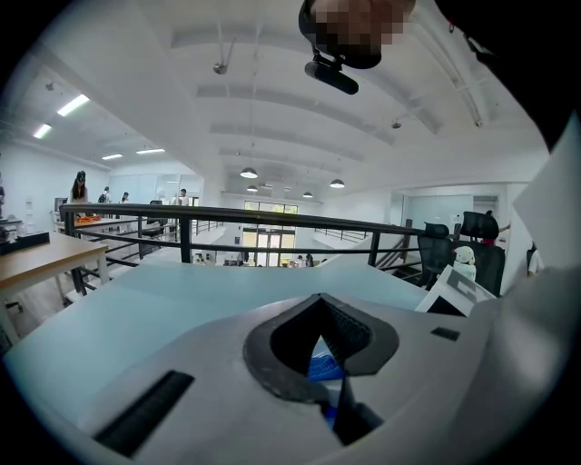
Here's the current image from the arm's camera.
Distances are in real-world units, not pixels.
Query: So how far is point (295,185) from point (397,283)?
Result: roughly 6.50 m
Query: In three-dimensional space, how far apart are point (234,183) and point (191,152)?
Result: roughly 3.09 m
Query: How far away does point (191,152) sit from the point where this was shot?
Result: roughly 3.28 m
